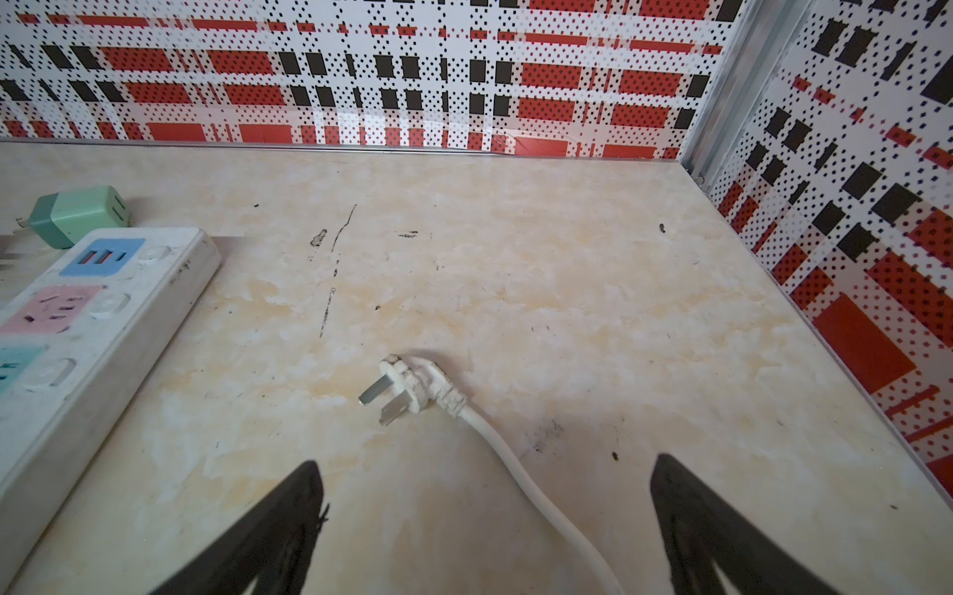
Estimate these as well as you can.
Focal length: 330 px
> With a gradient filter shading the upper part of the frame, which of the long white power strip or the green plug receives heavier shading?
1) the green plug
2) the long white power strip
1
> With pixel columns counted from the left edge, is the green plug's column minus the centre column negative or positive?
1) positive
2) negative
2
> Is more or less of the long white power strip found on the photo's right half than on its left half?
1) more
2) less
2
> Which way should the camera pan to push the long white power strip further from the centre of the view, left or right?
1) right
2) left
1
